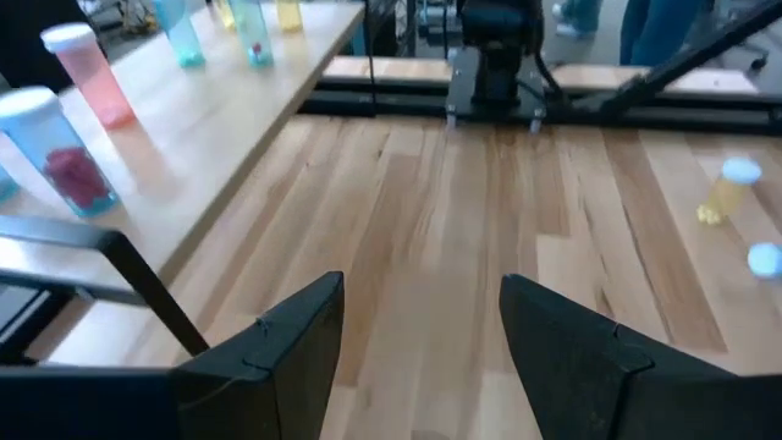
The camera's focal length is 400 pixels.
the pink medicine bottle at 69,38 from gripper fingertips = 27.2cm
lateral correction for the cap at 764,257 = right by 29.7cm
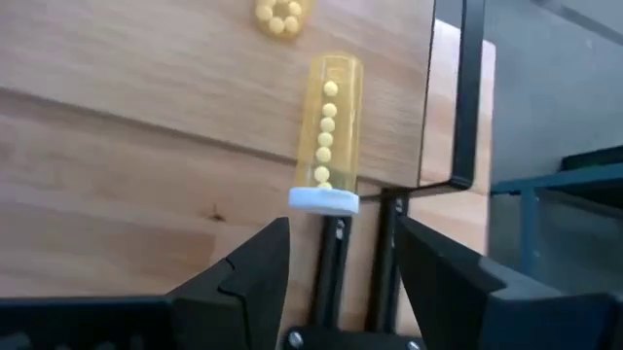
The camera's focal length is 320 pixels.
the yellow bottle at 323,194 from gripper fingertips = 1.7cm
